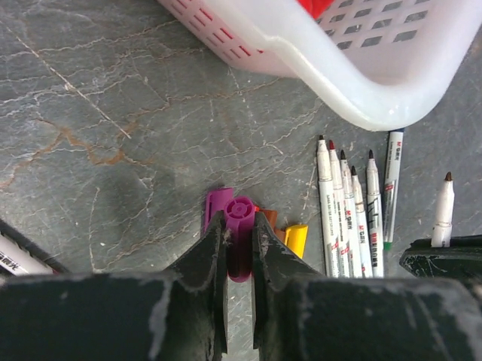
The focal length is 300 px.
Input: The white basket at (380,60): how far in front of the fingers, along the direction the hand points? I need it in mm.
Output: 26 mm
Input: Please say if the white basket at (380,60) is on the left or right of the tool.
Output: right
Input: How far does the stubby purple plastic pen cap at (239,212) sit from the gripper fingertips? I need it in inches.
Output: 1.3 in
